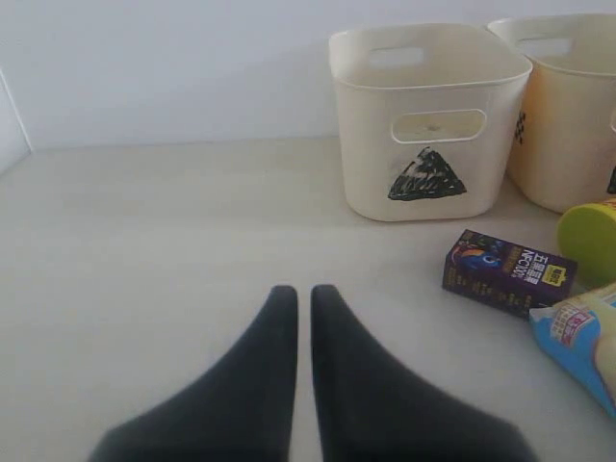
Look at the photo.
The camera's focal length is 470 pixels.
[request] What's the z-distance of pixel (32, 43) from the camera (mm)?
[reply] about 646 mm
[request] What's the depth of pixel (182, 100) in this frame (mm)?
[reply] about 681 mm
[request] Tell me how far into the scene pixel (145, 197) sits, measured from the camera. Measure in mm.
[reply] about 577 mm
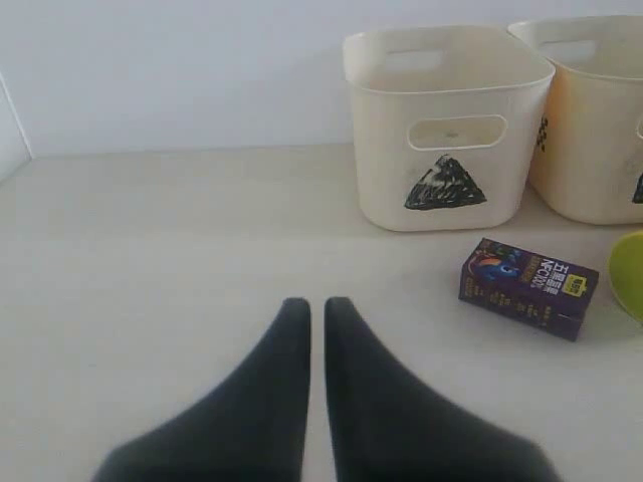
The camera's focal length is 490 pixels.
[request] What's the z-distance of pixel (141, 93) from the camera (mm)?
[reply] about 679 mm
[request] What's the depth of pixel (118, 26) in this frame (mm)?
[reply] about 631 mm
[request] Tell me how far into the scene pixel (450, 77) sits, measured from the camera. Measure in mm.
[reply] about 638 mm
